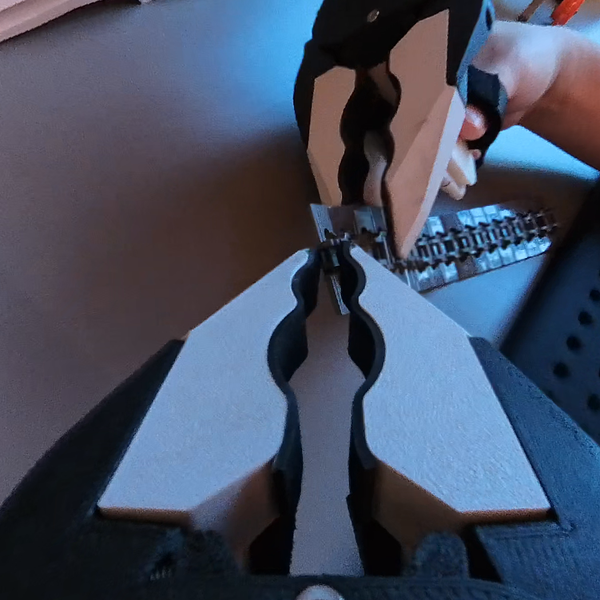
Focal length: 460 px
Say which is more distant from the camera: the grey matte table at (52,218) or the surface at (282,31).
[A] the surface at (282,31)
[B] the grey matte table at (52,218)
[A] the surface at (282,31)
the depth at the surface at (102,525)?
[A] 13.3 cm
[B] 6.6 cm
[B] 6.6 cm
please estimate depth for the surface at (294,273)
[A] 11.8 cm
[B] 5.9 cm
[A] 11.8 cm
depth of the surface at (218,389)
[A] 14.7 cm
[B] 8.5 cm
[B] 8.5 cm
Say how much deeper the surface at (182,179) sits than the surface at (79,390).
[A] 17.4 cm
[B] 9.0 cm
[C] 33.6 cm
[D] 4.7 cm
[D] 4.7 cm
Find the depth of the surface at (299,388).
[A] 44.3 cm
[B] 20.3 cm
[B] 20.3 cm
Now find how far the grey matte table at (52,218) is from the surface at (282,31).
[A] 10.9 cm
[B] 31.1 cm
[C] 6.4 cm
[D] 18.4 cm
[D] 18.4 cm
